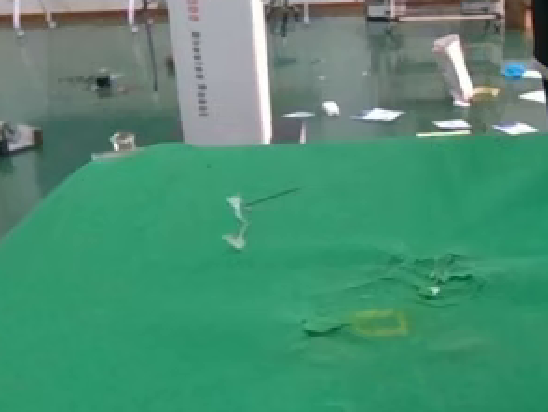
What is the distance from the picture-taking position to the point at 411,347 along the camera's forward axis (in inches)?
17.42

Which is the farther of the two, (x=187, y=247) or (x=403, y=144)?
(x=403, y=144)

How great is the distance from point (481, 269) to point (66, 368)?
0.962 feet

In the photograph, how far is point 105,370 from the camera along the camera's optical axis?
44.5 centimetres

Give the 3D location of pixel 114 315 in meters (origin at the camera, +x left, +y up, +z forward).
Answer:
(0.106, -0.075, 0.508)

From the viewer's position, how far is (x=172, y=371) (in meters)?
0.437

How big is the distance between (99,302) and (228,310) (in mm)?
93

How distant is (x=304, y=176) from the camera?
75.8 centimetres

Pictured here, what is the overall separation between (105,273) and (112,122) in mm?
3587

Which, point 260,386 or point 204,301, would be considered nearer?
point 260,386

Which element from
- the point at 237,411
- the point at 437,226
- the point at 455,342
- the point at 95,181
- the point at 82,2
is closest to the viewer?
the point at 237,411

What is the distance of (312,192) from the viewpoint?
0.715m

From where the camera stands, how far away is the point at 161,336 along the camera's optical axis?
47.9cm

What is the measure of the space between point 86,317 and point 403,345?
0.703 feet

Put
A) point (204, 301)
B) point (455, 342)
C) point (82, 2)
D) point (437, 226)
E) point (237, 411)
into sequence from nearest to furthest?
1. point (237, 411)
2. point (455, 342)
3. point (204, 301)
4. point (437, 226)
5. point (82, 2)

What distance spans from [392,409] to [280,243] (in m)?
0.242

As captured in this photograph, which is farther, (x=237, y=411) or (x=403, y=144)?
(x=403, y=144)

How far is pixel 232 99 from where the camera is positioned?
8.292 ft

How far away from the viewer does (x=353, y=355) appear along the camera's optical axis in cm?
43.9

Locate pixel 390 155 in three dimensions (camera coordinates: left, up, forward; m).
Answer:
(-0.129, 0.055, 0.800)

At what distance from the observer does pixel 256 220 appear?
25.86 inches

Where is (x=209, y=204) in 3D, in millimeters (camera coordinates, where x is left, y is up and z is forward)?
(59, 1, 704)

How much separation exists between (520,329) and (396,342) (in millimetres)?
81
